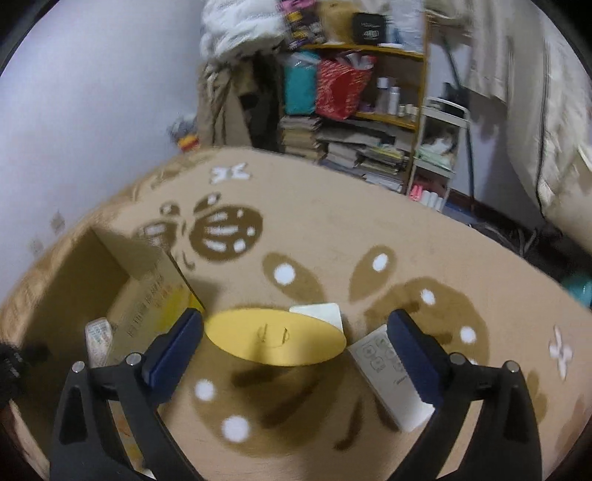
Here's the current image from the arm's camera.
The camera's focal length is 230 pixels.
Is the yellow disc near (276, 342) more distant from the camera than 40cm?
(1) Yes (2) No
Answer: 2
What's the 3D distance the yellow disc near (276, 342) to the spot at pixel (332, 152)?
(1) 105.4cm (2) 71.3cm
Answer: 1
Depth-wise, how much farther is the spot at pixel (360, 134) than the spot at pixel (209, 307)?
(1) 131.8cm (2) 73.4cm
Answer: 2
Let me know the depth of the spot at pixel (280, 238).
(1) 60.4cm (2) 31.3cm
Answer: 2
